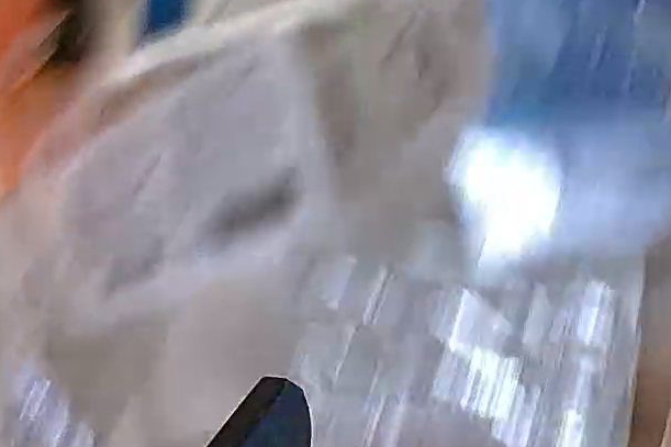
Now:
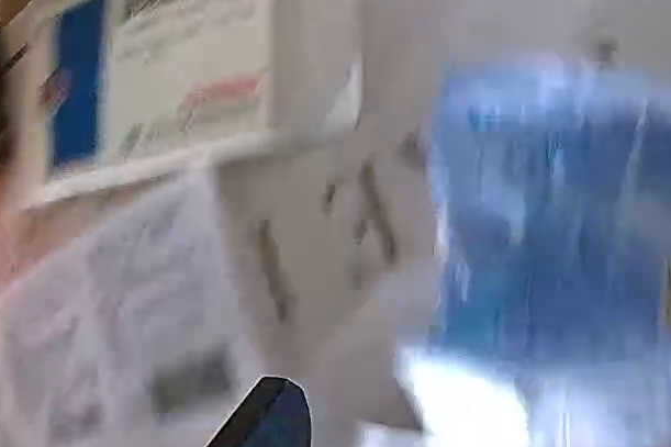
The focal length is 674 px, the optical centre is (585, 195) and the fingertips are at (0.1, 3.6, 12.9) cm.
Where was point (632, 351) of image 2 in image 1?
[643, 144]
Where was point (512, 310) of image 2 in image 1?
[545, 120]
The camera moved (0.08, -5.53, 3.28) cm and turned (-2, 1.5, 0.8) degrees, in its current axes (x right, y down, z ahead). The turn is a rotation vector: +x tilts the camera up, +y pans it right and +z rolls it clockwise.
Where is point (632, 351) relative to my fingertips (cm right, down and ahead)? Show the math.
Match in image 1: (643, 144)
Lens distortion: small
With the camera's turn undone = (643, 144) rotated by (2, -1.5, -0.8) degrees = (625, 120)
Parallax in y = 120 − 351 = -231 px
Pixels from centre = 120 − 195 = -75 px
Depth = (focal length × move down − pixels from centre × move ahead) ÷ parallax = (674 × (-5.53) − (-75) × 3.28) ÷ (-231) = (-3727.22 − (-246)) ÷ (-231) = -3481.22 ÷ (-231) = 15.1 cm
Right of the camera = (x − centre x) × depth ÷ focal length = (632 − 585) × 15.1 ÷ 674 = 1.1 cm
Down from the camera = (y − centre y) × depth ÷ focal length = (351 − 195) × 15.1 ÷ 674 = 3.5 cm
Offset = (right, down, depth) − fingertips = (1.1, 3.5, 15.1) − (0.1, 3.6, 12.9) = (1.0, -0.1, 2.2) cm
Between the fingers? no
